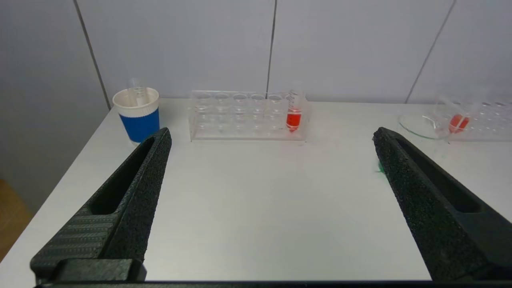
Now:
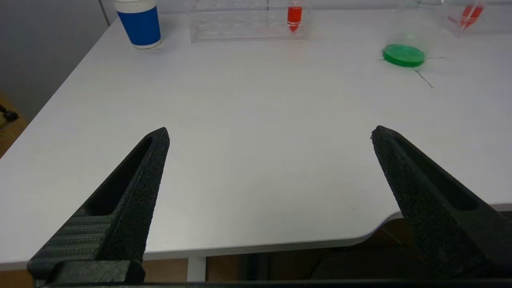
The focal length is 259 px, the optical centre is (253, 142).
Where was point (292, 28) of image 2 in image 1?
[291, 130]
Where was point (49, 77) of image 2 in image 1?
[40, 144]
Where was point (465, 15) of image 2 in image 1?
[453, 124]
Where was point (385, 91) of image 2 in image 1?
[384, 213]
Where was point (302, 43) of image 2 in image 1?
[300, 145]
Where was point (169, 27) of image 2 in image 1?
[168, 117]
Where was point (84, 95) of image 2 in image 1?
[74, 207]
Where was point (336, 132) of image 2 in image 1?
[338, 272]
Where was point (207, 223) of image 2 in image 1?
out of view
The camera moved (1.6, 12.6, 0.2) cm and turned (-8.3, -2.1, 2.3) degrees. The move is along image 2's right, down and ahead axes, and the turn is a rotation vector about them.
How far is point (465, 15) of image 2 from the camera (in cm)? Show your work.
Same point in image 1: (453, 124)
Lens distortion: small
Without the rotation = (453, 124) rotated by (8.3, 2.1, -2.3) degrees = (472, 76)
Disparity in y = 76 - 15 = 61 px
Pixels from centre = 76 - 142 = -66 px
Depth = (focal length * move down - pixels from centre * move ahead) / disparity = (259 * 12.6 - (-66) * 0.2) / 61 = (3263.4 - (-13.2)) / 61 = 3276.6 / 61 = 53.7 cm
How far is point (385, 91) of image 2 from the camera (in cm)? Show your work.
Same point in image 1: (384, 213)
Lens distortion: small
Without the rotation = (384, 213) rotated by (8.3, 2.1, -2.3) degrees = (394, 170)
Disparity in y = 170 - 91 = 79 px
Pixels from centre = 170 - 142 = 28 px
Depth = (focal length * move down - pixels from centre * move ahead) / disparity = (259 * 12.6 - 28 * 0.2) / 79 = (3263.4 - 5.6) / 79 = 3257.8 / 79 = 41.2 cm
